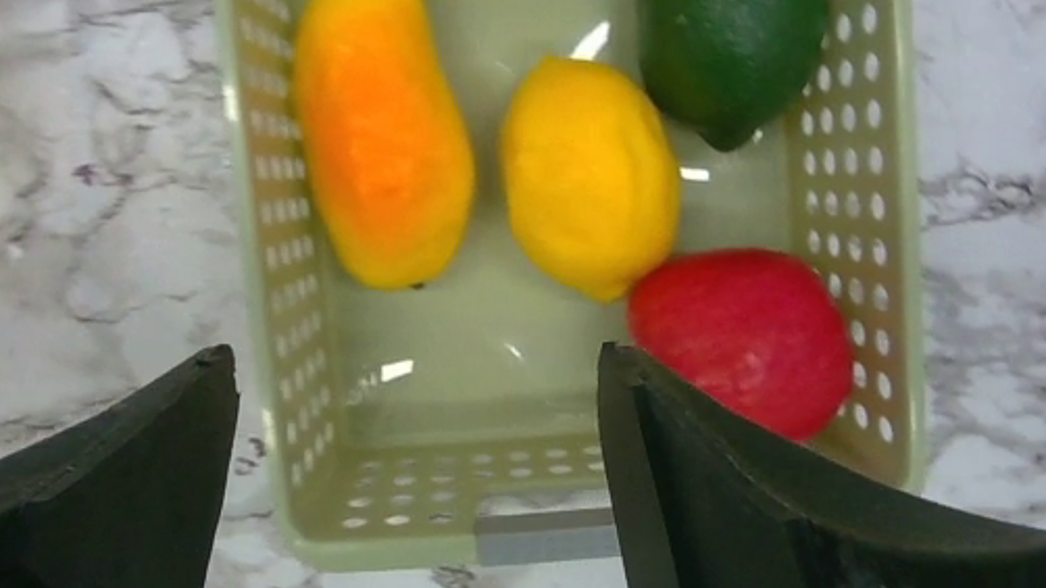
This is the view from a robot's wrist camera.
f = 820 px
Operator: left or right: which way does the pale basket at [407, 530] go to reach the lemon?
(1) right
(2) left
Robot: (1)
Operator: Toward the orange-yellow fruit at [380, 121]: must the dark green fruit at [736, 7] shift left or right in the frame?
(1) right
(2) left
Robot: (2)
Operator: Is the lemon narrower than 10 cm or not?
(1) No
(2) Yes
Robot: (2)
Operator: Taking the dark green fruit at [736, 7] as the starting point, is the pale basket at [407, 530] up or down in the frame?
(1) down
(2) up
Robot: (1)
